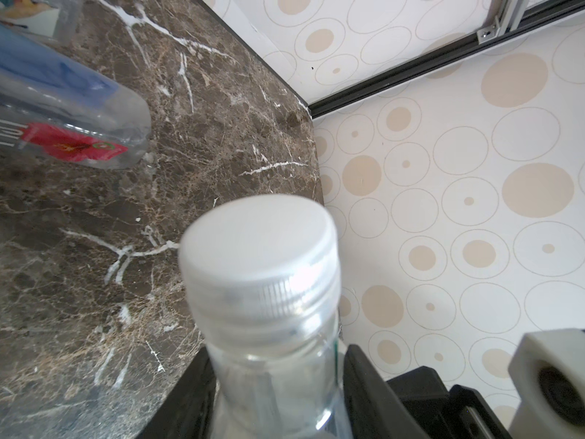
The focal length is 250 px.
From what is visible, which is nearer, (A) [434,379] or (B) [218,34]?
(A) [434,379]

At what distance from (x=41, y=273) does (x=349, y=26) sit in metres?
0.58

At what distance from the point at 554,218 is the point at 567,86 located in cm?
24.0

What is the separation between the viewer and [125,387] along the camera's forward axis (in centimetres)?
18.8

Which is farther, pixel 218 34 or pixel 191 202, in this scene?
pixel 218 34

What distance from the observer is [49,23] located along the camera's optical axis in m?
0.15

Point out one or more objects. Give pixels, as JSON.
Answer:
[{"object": "white cap", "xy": [259, 247]}]

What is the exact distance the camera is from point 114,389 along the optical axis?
0.594 ft

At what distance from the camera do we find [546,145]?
52.9 cm

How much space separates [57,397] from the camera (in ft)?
0.50

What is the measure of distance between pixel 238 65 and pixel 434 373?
1.451 feet

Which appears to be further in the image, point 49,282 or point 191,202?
point 191,202

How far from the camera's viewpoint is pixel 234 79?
38.4cm

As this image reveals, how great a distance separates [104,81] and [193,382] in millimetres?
187

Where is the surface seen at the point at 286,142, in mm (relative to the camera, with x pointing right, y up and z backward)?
(-13, 151, -517)

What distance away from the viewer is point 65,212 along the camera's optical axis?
0.17 m

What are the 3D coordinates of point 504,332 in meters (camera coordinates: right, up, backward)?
(0.456, -0.228, -0.560)

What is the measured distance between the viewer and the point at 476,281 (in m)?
0.58
